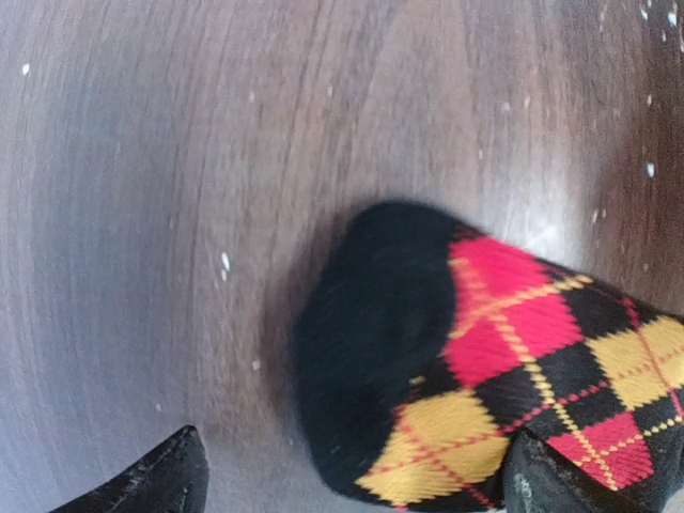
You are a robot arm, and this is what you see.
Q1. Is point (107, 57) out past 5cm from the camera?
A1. Yes

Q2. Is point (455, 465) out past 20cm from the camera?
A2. No

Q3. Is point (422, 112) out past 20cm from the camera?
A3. No

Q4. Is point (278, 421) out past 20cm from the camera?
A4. No

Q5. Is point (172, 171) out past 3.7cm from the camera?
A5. Yes

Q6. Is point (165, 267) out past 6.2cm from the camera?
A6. Yes

